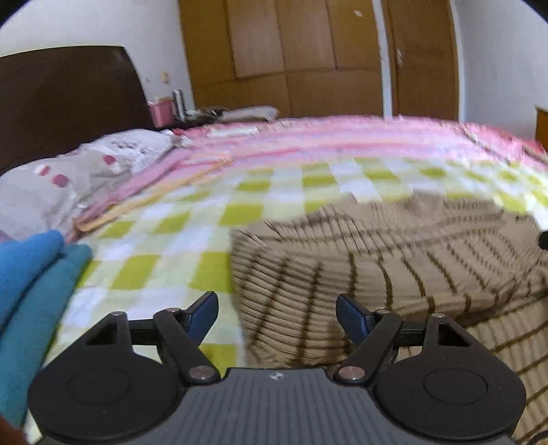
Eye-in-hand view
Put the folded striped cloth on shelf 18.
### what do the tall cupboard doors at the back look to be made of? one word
Wood

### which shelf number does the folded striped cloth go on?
Shelf 18

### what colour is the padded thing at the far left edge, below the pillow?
It's blue.

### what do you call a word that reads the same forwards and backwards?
It's called a palindrome.

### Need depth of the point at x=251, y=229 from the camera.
281 mm

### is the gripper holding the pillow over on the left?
No, it isn't

